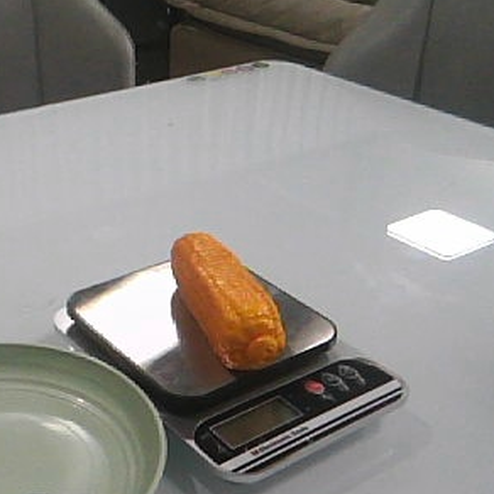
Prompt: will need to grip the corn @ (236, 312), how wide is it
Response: Around 4.3 cm.

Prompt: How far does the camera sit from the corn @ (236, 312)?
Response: Around 47.1 cm.

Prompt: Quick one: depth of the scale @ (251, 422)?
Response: Around 47.2 cm.

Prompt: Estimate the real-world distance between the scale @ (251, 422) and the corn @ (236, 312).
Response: Around 6.3 cm.

